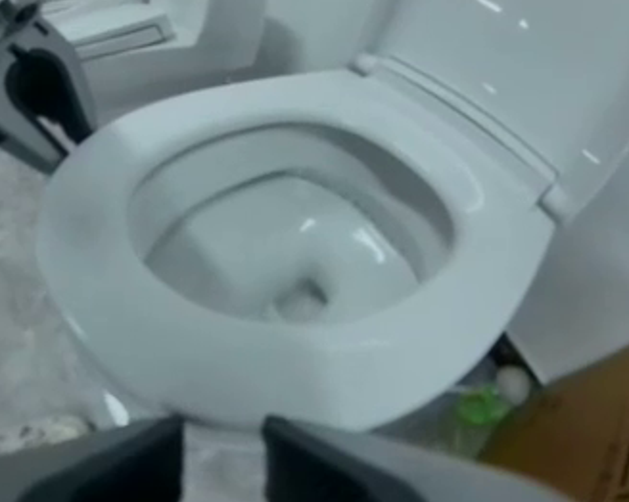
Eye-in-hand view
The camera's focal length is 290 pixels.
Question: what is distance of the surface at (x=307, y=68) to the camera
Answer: 85.6 cm

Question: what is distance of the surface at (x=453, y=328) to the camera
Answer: 17.5 cm

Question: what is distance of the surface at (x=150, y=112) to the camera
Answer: 22.2 cm

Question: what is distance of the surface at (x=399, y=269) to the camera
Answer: 43.6 cm

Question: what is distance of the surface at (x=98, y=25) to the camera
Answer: 45.5 cm

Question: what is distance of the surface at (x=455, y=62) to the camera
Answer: 39.5 cm

